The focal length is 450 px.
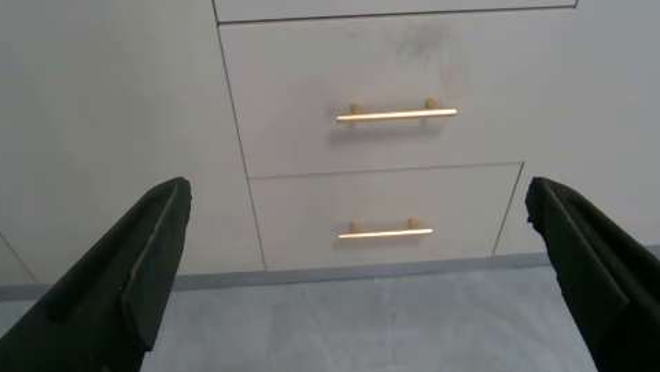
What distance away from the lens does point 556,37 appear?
0.529 m

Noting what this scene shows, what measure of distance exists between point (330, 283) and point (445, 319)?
0.214 metres

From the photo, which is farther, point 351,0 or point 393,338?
point 393,338

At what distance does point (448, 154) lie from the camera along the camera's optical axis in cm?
63.5

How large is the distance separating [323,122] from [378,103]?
0.074 metres

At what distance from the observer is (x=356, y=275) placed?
0.837m

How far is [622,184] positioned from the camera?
2.341 ft

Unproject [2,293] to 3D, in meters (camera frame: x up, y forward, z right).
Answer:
(-0.187, 0.768, -0.572)

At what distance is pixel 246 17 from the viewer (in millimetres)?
482

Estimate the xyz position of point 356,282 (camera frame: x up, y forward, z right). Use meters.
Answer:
(-0.178, 0.824, 0.048)

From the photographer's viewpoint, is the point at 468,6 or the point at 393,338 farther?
the point at 393,338

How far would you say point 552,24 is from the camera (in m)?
0.517

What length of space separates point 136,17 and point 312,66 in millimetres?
193

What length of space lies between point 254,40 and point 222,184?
0.725ft

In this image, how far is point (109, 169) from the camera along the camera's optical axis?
602 mm

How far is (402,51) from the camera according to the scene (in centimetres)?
52.3

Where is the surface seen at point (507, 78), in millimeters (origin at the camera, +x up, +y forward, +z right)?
(133, 560, 220)

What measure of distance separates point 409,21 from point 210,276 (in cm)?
54.3

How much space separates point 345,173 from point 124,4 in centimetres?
33.8

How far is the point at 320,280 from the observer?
0.824m

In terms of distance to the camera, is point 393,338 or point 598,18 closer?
point 598,18
